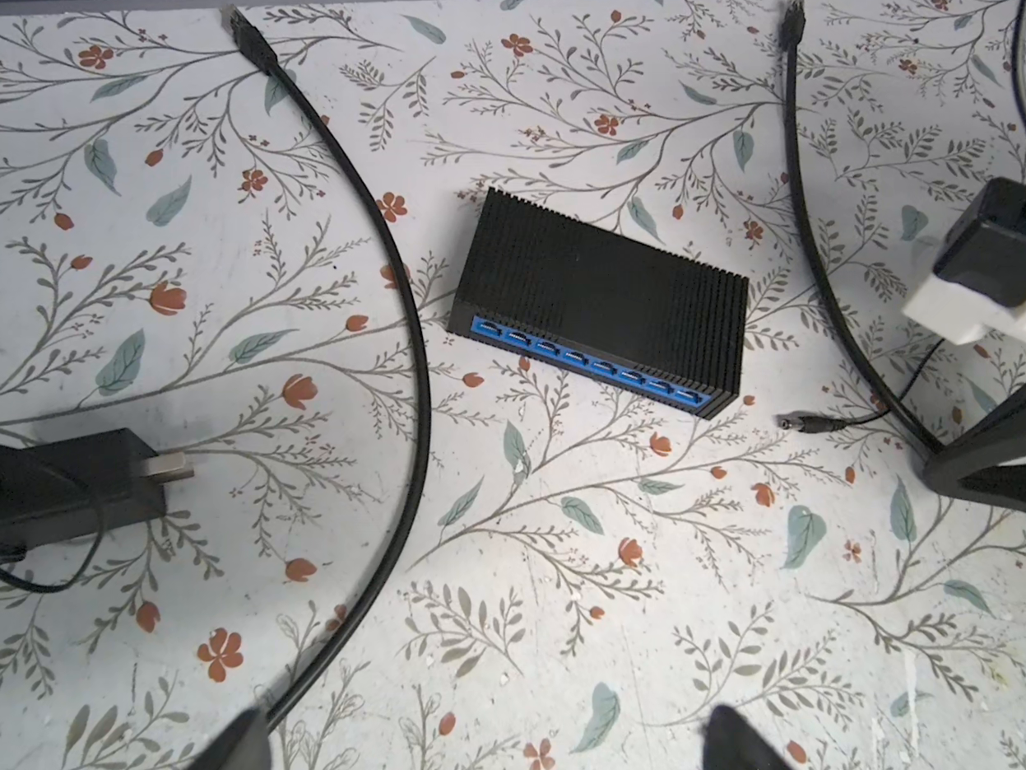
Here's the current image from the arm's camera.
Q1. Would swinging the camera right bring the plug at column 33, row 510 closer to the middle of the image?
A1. No

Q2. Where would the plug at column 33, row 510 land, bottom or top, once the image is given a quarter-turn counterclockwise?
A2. Bottom

